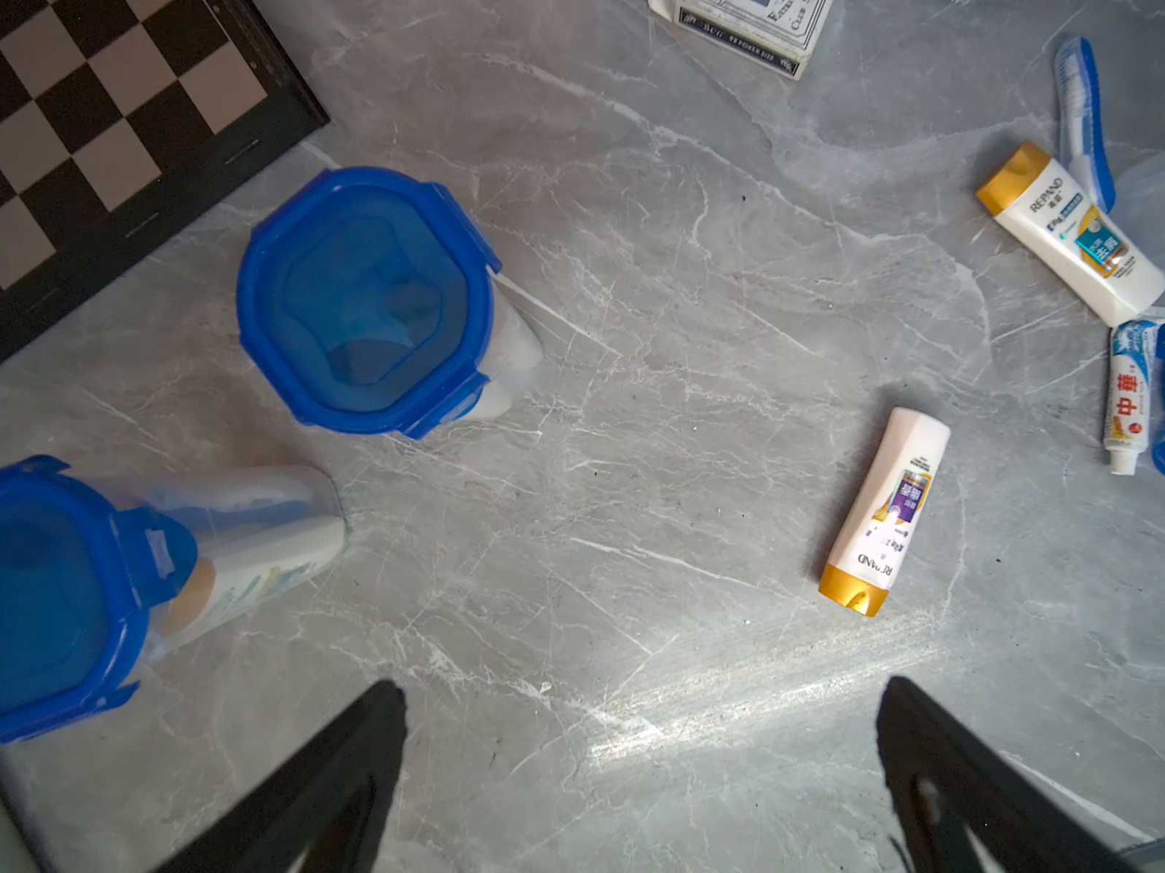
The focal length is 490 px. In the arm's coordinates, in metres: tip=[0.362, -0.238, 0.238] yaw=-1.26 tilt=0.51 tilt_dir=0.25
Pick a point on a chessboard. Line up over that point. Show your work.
Chessboard: pixel (127, 104)
Going straight down, the gripper lands at: (631, 526)
Gap right in the image ≈ -0.281 m
Gap up in the image ≈ 0.227 m
Image right, in the arm's axes = (cos(yaw), sin(yaw)) = (cos(-1.26), sin(-1.26)) = (0.306, -0.952)
Image up, in the arm's axes = (-sin(yaw), cos(yaw)) = (0.952, 0.306)
Move = gap right × image right + gap up × image up = -0.281 × (0.306, -0.952) + 0.227 × (0.952, 0.306) = (0.130, 0.337) m
New position = tip + move = (0.362, -0.238) + (0.130, 0.337) = (0.492, 0.099) m
Length of the move = √(0.130² + 0.337²) = 0.361 m
Lined up before the move (within 0.02 m)? 0.361 ≥ 0.02, so no
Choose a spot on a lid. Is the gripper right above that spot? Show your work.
Lid: pixel (365, 295)
Going straight down, the gripper lands at: (631, 526)
Gap right in the image ≈ -0.093 m
Gap up in the image ≈ 0.096 m
Image right, in the arm's axes = (cos(yaw), sin(yaw)) = (cos(-1.26), sin(-1.26)) = (0.306, -0.952)
Image up, in the arm's axes = (-sin(yaw), cos(yaw)) = (0.952, 0.306)
Move = gap right × image right + gap up × image up = -0.093 × (0.306, -0.952) + 0.096 × (0.952, 0.306) = (0.063, 0.118) m
New position = tip + move = (0.362, -0.238) + (0.063, 0.118) = (0.425, -0.120) m
Length of the move = √(0.063² + 0.118²) = 0.134 m
Lined up (within 0.02 m)? 0.134 ≥ 0.02, so no
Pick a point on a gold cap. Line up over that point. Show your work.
Gold cap: pixel (1030, 158)
Going straight down, the gripper lands at: (631, 526)
Gap right in the image ≈ 0.242 m
Gap up in the image ≈ 0.211 m
Image right, in the arm's axes = (cos(yaw), sin(yaw)) = (cos(-1.26), sin(-1.26)) = (0.306, -0.952)
Image up, in the arm's axes = (-sin(yaw), cos(yaw)) = (0.952, 0.306)
Move = gap right × image right + gap up × image up = 0.242 × (0.306, -0.952) + 0.211 × (0.952, 0.306) = (0.275, -0.166) m
New position = tip + move = (0.362, -0.238) + (0.275, -0.166) = (0.637, -0.404) m
Length of the move = √(0.275² + (-0.166)²) = 0.321 m
Lined up before the move (within 0.02 m)? 0.321 ≥ 0.02, so no
